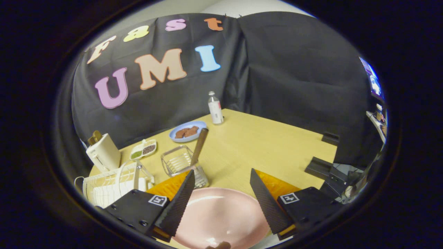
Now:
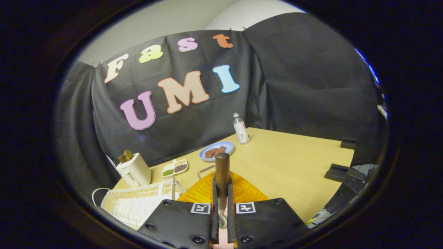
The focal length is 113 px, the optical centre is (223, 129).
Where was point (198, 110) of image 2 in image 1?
[173, 88]
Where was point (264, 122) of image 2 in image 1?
[241, 105]
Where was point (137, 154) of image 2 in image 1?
[106, 135]
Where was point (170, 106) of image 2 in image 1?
[144, 82]
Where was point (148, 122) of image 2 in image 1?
[120, 99]
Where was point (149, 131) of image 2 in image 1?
[120, 109]
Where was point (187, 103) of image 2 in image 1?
[162, 80]
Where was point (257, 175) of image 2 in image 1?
[228, 160]
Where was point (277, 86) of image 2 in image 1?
[260, 71]
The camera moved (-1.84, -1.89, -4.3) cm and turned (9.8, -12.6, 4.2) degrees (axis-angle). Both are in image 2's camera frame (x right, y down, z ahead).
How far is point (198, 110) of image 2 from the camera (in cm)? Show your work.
Same point in image 1: (173, 88)
Lens distortion: too large to triangulate
Estimated depth ≈ 87.2 cm
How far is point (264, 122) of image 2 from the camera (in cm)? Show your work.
Same point in image 1: (241, 105)
Lens distortion: small
Without the rotation = (241, 105) rotated by (-9.8, 12.6, -4.2) degrees = (266, 122)
Shift in x = 266 − 264 = 2 px, too small to triangulate
Estimated depth ≈ 104.6 cm
